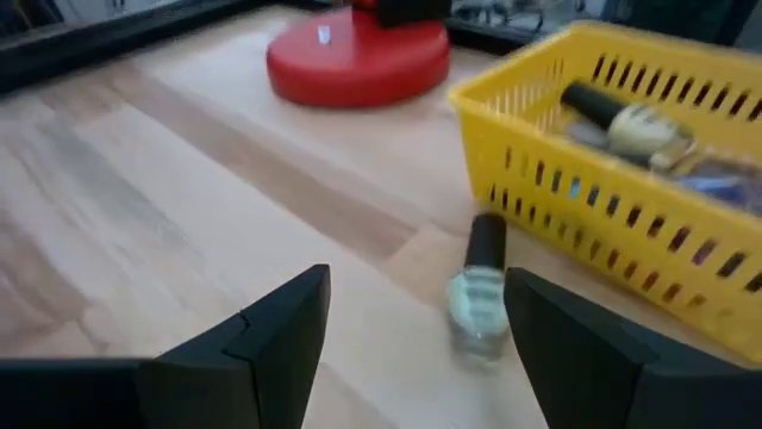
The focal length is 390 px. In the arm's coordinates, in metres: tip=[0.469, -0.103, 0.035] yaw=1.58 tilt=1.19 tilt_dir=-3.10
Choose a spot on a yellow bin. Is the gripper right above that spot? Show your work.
Yellow bin: pixel (667, 238)
Going straight down, the gripper lands at: (423, 364)
Error right in the picture ~ 0.079 m
Error up in the picture ~ 0.017 m
Picture right, in the arm's axes = (cos(yaw), sin(yaw)) = (cos(1.58), sin(1.58)) = (-0.009, 1.000)
Picture up, in the arm's axes = (-sin(yaw), cos(yaw)) = (-1.000, -0.009)
Move = error right * picture right + error up * picture up = 0.079 * (-0.009, 1.000) + 0.017 * (-1.000, -0.009) = (-0.018, 0.079) m
New position = tip + move = (0.469, -0.103) + (-0.018, 0.079) = (0.451, -0.024) m
Length of the move = sqrt((-0.018)**2 + 0.079**2) = 0.081 m
Lined up (within 0.02 m)? 0.081 >= 0.02, so no
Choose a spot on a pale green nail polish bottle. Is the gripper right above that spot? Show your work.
Pale green nail polish bottle: pixel (479, 296)
Going straight down, the gripper lands at: (423, 364)
Error right in the picture ~ 0.022 m
Error up in the picture ~ 0.018 m
Picture right, in the arm's axes = (cos(yaw), sin(yaw)) = (cos(1.58), sin(1.58)) = (-0.009, 1.000)
Picture up, in the arm's axes = (-sin(yaw), cos(yaw)) = (-1.000, -0.009)
Move = error right * picture right + error up * picture up = 0.022 * (-0.009, 1.000) + 0.018 * (-1.000, -0.009) = (-0.018, 0.022) m
New position = tip + move = (0.469, -0.103) + (-0.018, 0.022) = (0.451, -0.081) m
Length of the move = sqrt((-0.018)**2 + 0.022**2) = 0.028 m
Lined up (within 0.02 m)? 0.028 >= 0.02, so no
